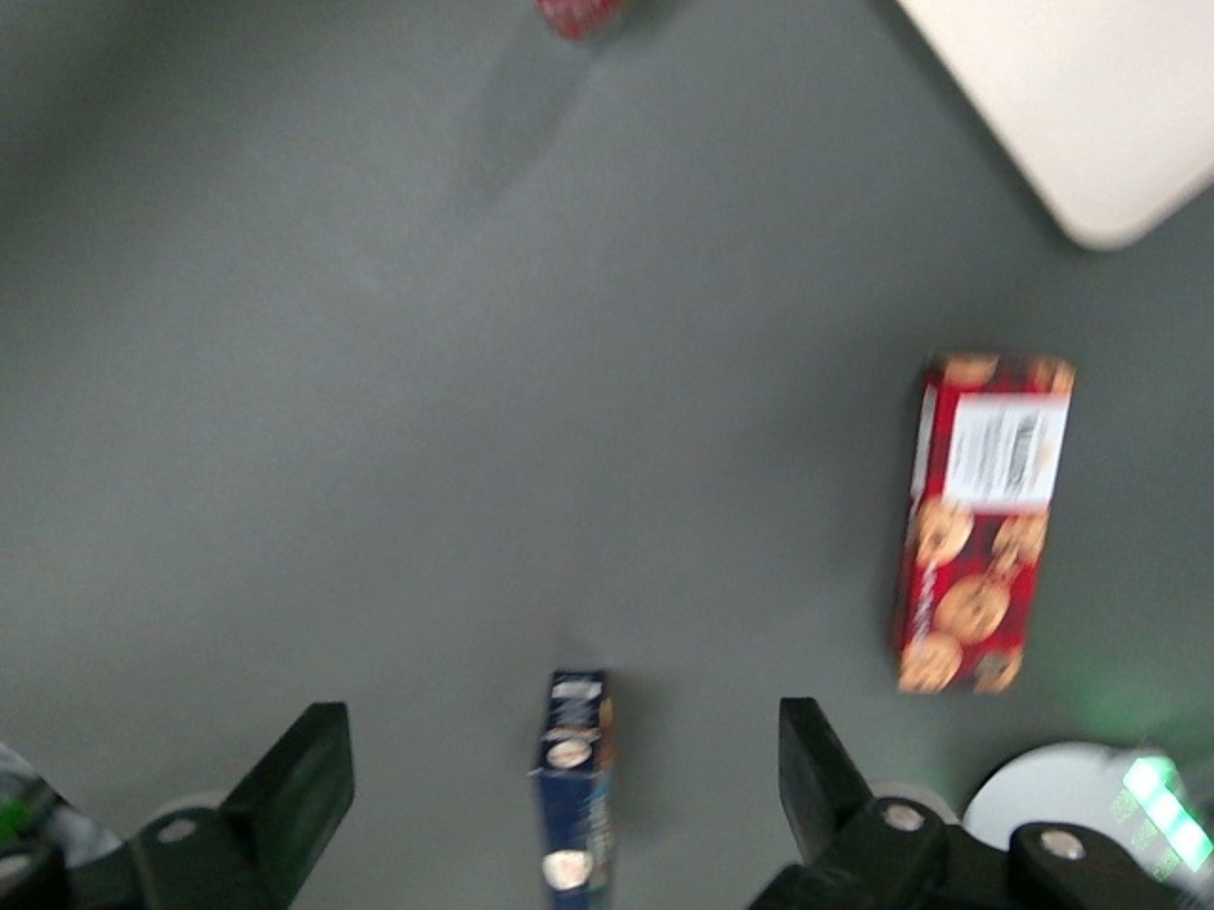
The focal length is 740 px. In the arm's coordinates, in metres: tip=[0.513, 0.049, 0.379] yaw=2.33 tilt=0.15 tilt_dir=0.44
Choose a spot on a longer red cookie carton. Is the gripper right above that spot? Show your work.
Longer red cookie carton: pixel (983, 520)
Going straight down, the gripper lands at: (611, 404)
Gap right in the picture ≈ 0.215 m
Gap up in the picture ≈ -0.061 m
Picture right, in the arm's axes = (cos(yaw), sin(yaw)) = (cos(2.33), sin(2.33)) = (-0.688, 0.725)
Picture up, in the arm's axes = (-sin(yaw), cos(yaw)) = (-0.725, -0.688)
Move = gap right · picture right + gap up · picture up = 0.215 · (-0.688, 0.725) + (-0.061) · (-0.725, -0.688) = (-0.104, 0.198) m
Goal = tip + move = (0.513, 0.049) + (-0.104, 0.198) = (0.409, 0.247) m
Length of the move = √((-0.104)² + 0.198²) = 0.224 m
Lined up (within 0.02 m)? 0.224 ≥ 0.02, so no
